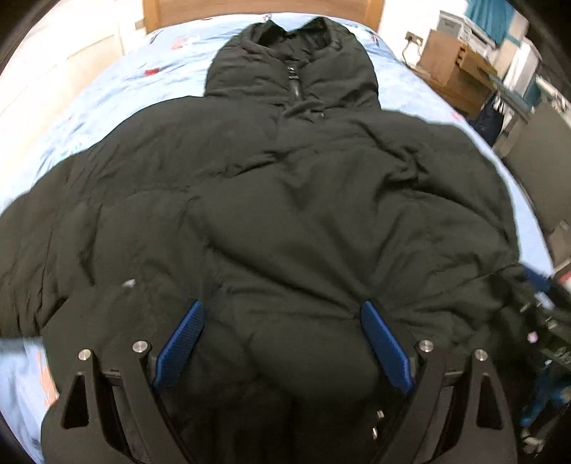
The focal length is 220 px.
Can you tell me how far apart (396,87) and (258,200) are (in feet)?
1.850

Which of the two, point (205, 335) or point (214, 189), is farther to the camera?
point (214, 189)

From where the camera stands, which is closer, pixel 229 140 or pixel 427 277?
pixel 427 277

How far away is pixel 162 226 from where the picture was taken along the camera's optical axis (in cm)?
12.9

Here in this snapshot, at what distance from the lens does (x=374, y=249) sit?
11.1cm

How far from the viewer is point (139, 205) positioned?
0.142m

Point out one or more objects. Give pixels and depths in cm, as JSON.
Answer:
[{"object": "jacket", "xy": [285, 199], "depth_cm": 12.2}]

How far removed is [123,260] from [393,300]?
167 millimetres

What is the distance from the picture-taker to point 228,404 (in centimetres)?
8.1

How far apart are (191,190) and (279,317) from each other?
113 mm

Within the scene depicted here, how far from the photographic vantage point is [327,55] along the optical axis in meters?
0.222

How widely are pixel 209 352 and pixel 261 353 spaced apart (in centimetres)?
2.5

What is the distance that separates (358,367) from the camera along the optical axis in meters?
0.083

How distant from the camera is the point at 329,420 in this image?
7.6 centimetres

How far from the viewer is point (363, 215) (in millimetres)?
116

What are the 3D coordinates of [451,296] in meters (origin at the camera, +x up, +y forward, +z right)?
(-0.030, 0.092, 0.093)

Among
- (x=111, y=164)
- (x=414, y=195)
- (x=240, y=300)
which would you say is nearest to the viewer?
(x=240, y=300)

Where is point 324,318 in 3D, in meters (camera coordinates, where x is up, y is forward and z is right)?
(-0.038, 0.102, 0.021)
